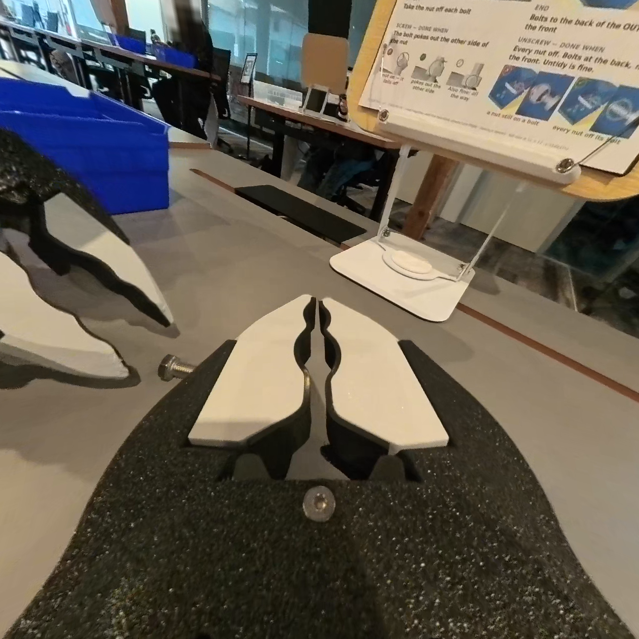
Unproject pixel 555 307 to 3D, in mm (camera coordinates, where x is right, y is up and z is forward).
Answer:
(358, 18, 406)

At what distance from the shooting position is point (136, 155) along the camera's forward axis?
0.318m

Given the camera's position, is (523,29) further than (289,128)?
No

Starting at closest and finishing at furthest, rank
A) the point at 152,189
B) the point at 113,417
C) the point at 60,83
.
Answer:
the point at 113,417, the point at 152,189, the point at 60,83

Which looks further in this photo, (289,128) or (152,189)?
(289,128)

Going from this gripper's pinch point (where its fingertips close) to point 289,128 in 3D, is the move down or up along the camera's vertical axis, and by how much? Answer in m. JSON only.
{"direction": "up", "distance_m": 1.338}

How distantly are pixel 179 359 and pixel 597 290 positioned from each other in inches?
138.16

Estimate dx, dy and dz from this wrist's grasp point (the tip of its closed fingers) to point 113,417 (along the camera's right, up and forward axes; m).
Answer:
(-0.122, -0.068, 0.017)

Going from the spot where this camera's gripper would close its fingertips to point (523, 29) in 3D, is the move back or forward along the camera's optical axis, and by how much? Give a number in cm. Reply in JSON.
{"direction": "forward", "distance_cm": 10.8}

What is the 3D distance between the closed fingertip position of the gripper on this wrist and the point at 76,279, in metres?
0.240

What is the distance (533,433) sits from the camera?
214 millimetres

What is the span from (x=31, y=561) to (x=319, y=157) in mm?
2286

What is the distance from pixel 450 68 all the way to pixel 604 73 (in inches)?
5.17

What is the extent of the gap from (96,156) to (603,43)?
49.2 centimetres

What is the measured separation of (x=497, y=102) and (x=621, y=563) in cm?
37.7

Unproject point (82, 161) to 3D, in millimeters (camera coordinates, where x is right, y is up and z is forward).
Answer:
(-253, 168, 285)

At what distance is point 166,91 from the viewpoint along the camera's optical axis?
9.905 ft

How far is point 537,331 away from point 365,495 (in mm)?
395

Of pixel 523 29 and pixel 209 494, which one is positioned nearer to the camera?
pixel 209 494

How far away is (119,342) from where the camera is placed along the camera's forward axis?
0.199 m

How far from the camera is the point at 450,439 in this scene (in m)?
0.063

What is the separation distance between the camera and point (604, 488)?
7.48 inches

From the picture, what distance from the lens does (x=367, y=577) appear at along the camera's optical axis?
0.132ft

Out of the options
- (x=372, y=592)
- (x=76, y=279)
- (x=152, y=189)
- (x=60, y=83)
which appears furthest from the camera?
(x=60, y=83)

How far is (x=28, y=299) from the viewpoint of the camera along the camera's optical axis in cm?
12.6

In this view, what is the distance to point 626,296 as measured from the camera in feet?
7.282

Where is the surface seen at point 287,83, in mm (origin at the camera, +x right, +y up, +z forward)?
(-479, 3524, 3995)
